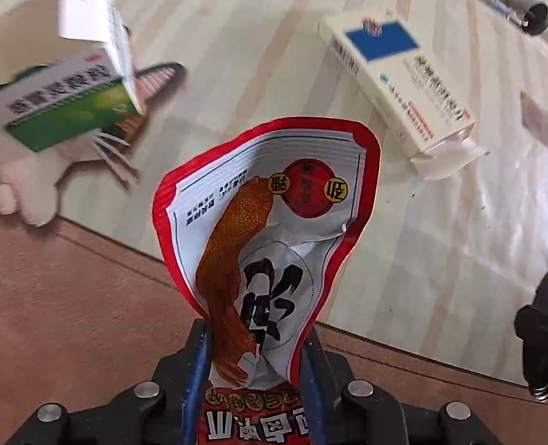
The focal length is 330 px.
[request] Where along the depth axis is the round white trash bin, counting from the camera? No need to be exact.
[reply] not visible
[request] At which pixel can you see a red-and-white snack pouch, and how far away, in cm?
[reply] (268,253), 10 cm
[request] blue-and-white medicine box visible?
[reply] yep
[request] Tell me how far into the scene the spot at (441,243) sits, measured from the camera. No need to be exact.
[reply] ~23 cm
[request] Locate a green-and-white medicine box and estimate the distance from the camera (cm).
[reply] (70,92), 17 cm
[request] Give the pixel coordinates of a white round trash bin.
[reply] white round trash bin not found
